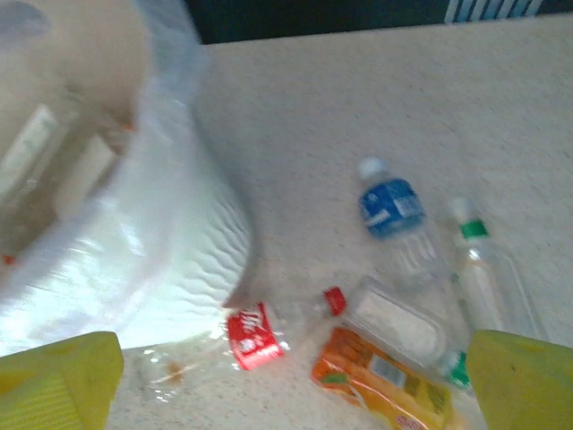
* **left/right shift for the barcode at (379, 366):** Right 8.5cm.
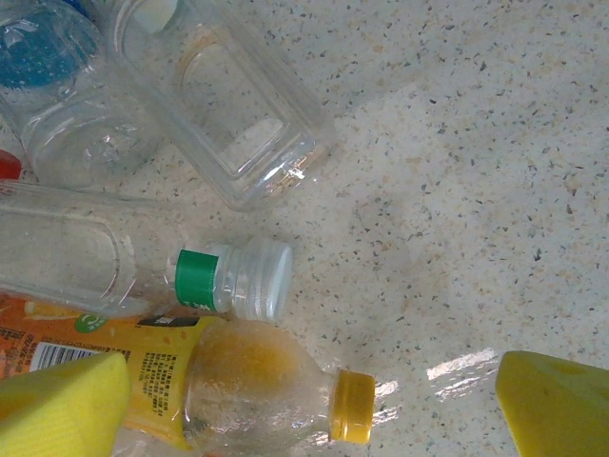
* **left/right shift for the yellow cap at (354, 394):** Right 2.0cm.
